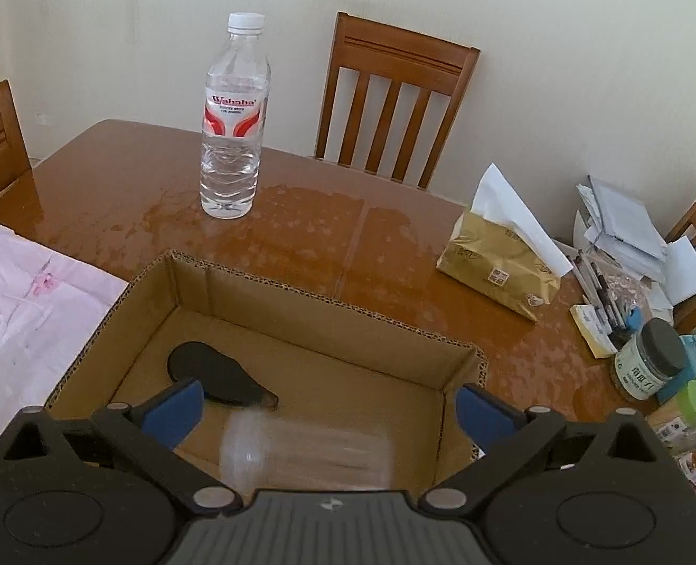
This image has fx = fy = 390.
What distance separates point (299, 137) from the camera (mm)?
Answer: 1181mm
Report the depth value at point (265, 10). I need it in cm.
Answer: 90.7cm
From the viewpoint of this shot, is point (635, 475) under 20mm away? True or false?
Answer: False
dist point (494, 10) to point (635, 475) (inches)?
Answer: 43.7in
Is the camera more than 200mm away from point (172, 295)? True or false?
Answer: True
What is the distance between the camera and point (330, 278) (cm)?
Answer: 38.7cm
